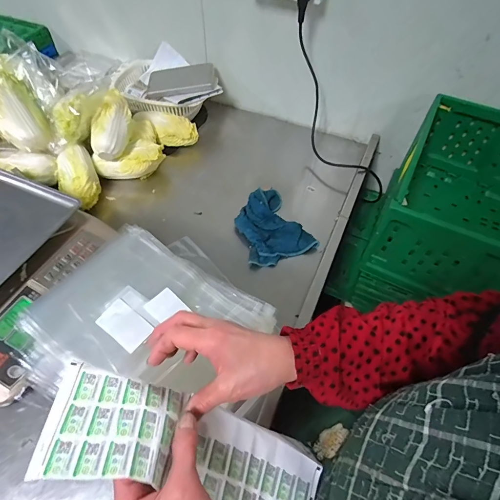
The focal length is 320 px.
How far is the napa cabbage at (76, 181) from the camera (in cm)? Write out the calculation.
Edges: (64, 147), (88, 210)
Actual size ≈ 15.7 cm
Size in pixels = sqrt((88 - 64)^2 + (210 - 147)^2) = 67 px
Distance from the camera = focal length * actual size / size in pixels = 320 * 15.7 / 67 = 75.0 cm
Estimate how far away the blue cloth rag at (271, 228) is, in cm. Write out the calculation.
Edges: (258, 188), (286, 258)
Actual size ≈ 17.3 cm
Size in pixels = sqrt((286 - 258)^2 + (258 - 188)^2) = 75 px
Distance from the camera = focal length * actual size / size in pixels = 320 * 17.3 / 75 = 73.8 cm
